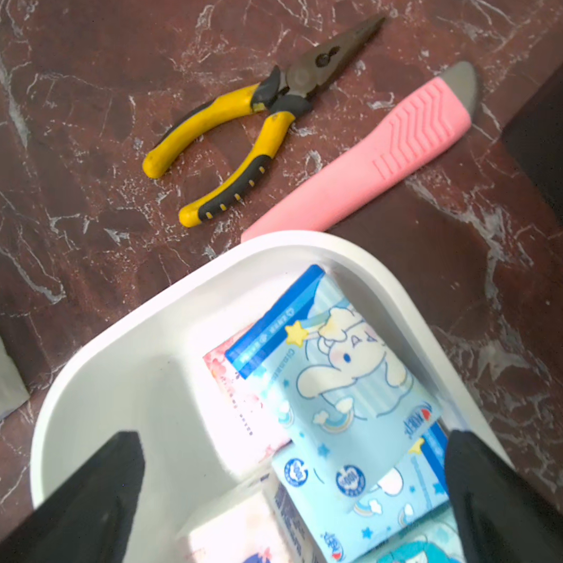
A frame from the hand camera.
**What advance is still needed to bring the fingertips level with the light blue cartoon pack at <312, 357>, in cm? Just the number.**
4.4

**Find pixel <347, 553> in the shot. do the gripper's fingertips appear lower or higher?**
higher

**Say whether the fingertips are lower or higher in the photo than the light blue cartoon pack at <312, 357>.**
lower

